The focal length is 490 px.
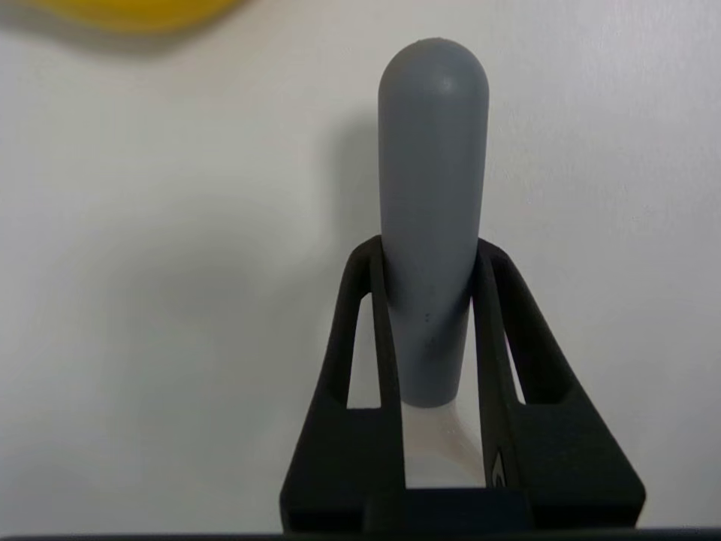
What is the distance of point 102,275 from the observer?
169mm

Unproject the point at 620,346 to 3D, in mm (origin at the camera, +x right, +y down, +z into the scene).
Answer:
(86, 25, 154)

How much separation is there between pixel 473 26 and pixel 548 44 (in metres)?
0.023

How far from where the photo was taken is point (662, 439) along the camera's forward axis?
160 mm

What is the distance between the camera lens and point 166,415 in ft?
0.584

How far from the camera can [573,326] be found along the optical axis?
0.155 m

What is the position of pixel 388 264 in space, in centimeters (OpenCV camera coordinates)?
(0.7, -0.1, 11.7)

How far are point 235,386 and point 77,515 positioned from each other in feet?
0.283

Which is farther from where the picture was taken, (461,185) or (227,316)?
(227,316)

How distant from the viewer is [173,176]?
158 mm

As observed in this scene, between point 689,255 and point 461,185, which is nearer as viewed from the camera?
point 461,185

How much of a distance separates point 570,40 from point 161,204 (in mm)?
135

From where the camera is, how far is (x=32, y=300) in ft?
0.569

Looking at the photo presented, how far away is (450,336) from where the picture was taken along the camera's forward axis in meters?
0.123

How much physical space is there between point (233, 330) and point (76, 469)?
0.085m

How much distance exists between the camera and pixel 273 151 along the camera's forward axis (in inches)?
6.03

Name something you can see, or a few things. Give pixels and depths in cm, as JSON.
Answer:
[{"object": "peeler", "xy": [432, 210], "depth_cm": 10.3}]

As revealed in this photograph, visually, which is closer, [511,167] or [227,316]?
[511,167]
